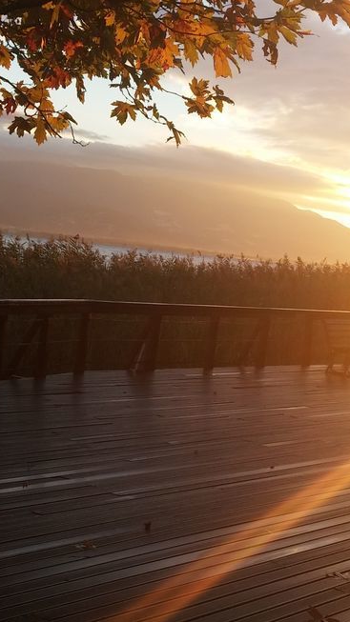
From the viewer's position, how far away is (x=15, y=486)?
542cm

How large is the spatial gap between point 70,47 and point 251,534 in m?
2.69

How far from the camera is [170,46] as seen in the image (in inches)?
183

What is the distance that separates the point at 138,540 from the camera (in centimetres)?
453

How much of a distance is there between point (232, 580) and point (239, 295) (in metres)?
14.1

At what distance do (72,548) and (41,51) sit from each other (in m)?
2.71

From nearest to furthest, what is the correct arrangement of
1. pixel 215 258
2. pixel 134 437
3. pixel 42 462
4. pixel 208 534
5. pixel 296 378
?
pixel 208 534, pixel 42 462, pixel 134 437, pixel 296 378, pixel 215 258

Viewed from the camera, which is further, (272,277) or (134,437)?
(272,277)

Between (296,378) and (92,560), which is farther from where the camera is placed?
(296,378)

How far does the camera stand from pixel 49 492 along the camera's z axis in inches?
210

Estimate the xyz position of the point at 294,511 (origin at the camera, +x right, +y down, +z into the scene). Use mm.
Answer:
(710, 1195, 5335)

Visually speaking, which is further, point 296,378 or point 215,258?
point 215,258

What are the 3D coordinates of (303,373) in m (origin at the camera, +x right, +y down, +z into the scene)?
(1.77, 0.87, 12.43)

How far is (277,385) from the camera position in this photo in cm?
1100

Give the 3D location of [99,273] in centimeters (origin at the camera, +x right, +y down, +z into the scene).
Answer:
(-133, -65, 1628)

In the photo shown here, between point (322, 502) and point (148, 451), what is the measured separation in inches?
63.9

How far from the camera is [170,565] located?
4184 mm

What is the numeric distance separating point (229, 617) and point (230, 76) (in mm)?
2663

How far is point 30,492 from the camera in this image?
209 inches

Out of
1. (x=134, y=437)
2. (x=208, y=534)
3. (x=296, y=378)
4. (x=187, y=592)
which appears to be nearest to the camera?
(x=187, y=592)

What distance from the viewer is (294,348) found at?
1583 centimetres

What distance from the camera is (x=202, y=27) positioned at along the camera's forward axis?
14.7 feet

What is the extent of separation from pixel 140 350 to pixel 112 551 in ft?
23.1
